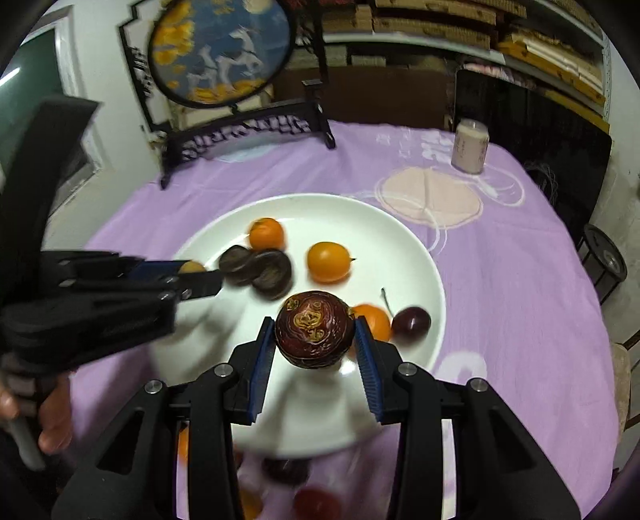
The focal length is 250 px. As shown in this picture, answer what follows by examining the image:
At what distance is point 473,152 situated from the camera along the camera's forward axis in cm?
33.2

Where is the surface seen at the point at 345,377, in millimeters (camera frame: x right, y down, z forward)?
(21, 86, 166)

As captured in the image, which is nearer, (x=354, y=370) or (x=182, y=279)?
(x=182, y=279)

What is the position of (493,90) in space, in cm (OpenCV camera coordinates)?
(202.2, -196.1, 173.9)

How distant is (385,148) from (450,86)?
75.0 cm

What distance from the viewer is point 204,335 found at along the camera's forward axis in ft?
0.653

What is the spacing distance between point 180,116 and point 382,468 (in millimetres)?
1676

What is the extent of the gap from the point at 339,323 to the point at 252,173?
0.384 m

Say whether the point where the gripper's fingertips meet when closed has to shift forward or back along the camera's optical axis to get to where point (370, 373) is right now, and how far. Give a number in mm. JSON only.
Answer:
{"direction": "back", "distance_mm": 48}

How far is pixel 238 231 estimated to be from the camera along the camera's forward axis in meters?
0.269

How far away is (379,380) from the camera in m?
0.072

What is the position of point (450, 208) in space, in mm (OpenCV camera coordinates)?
(179, -72, 291)

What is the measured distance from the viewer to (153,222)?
351 millimetres

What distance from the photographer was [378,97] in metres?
0.903

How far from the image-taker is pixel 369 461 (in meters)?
0.125

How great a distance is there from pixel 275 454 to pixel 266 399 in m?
0.051

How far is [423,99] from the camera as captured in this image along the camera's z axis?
32.94 inches

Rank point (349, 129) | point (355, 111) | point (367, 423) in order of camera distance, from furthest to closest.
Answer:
point (355, 111), point (349, 129), point (367, 423)

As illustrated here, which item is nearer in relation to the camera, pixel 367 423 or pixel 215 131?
pixel 367 423

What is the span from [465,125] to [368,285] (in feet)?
1.151

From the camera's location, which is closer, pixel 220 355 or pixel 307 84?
pixel 220 355

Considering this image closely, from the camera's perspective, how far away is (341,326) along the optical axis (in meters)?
0.108

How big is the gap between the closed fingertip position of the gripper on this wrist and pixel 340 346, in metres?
0.027

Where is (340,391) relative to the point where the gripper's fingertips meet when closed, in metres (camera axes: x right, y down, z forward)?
(0.016, 0.057, 0.030)

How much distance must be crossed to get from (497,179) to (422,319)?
361 mm

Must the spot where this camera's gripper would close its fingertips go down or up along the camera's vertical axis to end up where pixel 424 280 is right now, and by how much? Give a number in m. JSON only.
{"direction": "up", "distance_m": 0.021}

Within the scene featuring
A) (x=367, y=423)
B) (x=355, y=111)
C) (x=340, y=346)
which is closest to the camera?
(x=340, y=346)
